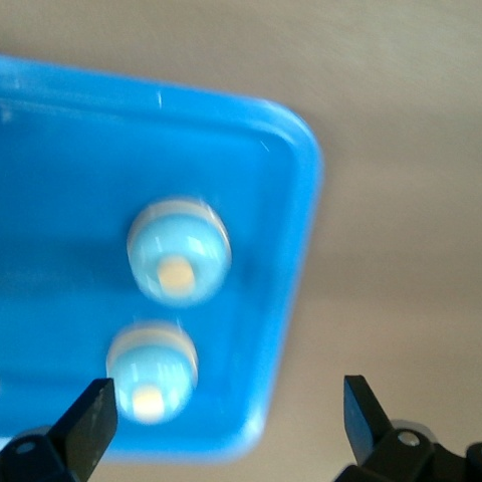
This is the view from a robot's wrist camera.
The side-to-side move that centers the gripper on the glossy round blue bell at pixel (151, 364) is 2 in to the left.
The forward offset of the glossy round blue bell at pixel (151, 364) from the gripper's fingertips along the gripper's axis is 3 in.
